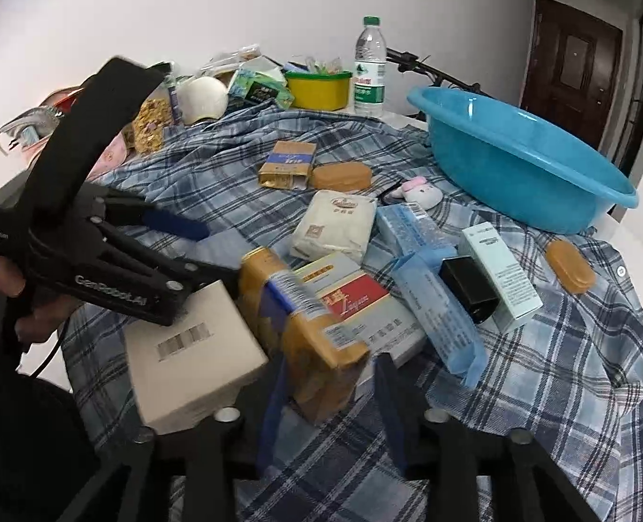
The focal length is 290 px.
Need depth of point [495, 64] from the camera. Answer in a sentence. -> The distance between the camera and point [495, 64] comes out to 1.825m.
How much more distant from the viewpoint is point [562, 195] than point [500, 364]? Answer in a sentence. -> The depth of point [562, 195] exceeds that of point [500, 364] by 0.050m.
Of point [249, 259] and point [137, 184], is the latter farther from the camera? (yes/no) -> yes
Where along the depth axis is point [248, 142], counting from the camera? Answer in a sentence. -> The camera sees point [248, 142] at a depth of 0.384m.
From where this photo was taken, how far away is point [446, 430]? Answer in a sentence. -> The estimated depth of point [446, 430] from the camera is 0.064m.
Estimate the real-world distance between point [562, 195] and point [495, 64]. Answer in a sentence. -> Taking depth into account, point [562, 195] and point [495, 64] are 2.693m apart.
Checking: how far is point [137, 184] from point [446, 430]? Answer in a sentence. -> The estimated distance from point [446, 430] to point [137, 184] is 0.429m.
